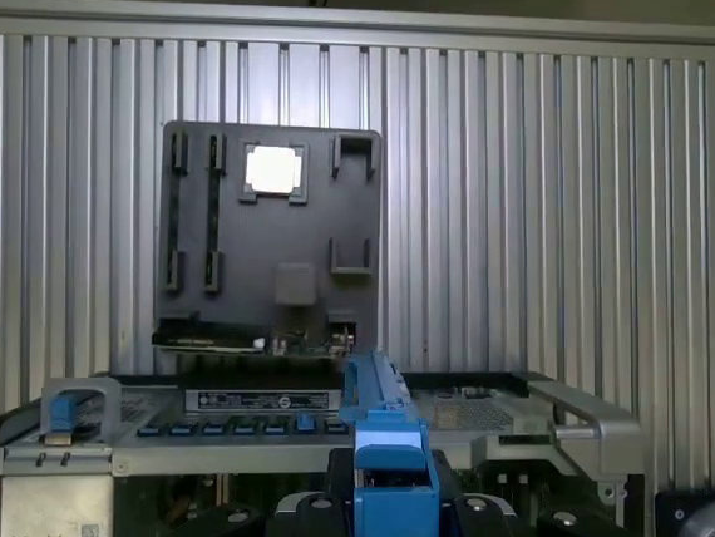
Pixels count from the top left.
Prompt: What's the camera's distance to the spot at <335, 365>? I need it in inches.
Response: 18.6 inches

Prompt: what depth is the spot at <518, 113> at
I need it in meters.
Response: 0.505 meters

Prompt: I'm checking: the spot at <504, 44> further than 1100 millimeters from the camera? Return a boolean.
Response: false

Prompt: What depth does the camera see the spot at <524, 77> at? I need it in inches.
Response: 19.8 inches

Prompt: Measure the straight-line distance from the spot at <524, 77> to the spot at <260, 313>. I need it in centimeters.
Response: 35.4 centimeters

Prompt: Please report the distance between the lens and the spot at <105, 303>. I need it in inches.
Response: 17.8 inches

